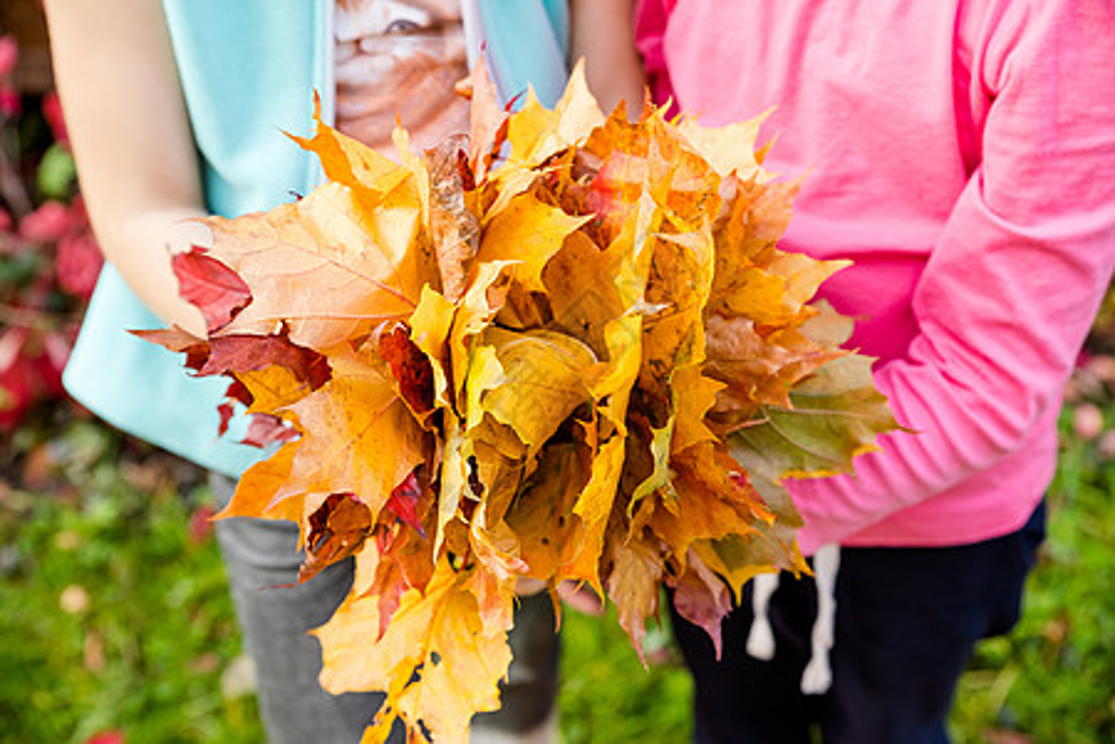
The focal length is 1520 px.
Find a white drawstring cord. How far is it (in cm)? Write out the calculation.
Pixel: (821, 623)
Opposite edges: (801, 690), (821, 546)
Span in pixels = √((821 - 801)² + (690 - 546)²) = 145 px
Real span ≈ 9.0 cm
Distance = focal length · real span / span in pixels = 1520 · 9.0 / 145 = 94.3 cm
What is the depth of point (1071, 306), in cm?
78.2
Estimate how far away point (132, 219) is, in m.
0.81
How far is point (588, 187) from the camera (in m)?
0.70
